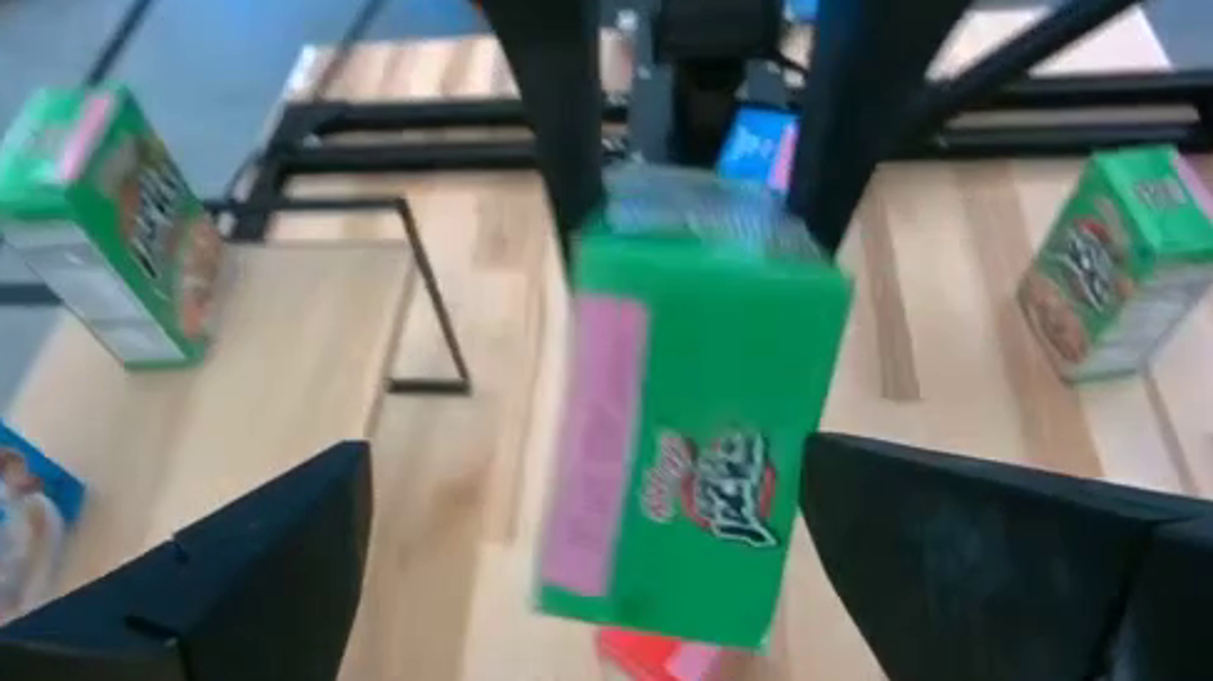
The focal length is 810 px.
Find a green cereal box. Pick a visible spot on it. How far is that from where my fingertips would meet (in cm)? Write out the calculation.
Where the fingertips would meet: at (584, 476), depth ~ 11.0 cm
Green cereal box: at (90, 205), depth ~ 33.0 cm
Ahead = object depth - fingertip depth = 33.0 - 11.0 = 22.0 cm
Right of the fingertips ~ -18.3 cm
Down from the fingertips ~ -7.3 cm
Total distance = sqrt(ahead**2 + right**2 + down**2) = sqrt(22.0**2 + (-18.3)**2 + (-7.3)**2) = 29.5 cm
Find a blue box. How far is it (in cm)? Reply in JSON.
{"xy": [759, 145], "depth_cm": 48.1}
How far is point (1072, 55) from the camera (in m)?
0.65
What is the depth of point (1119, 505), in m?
0.06
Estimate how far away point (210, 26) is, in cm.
243.4
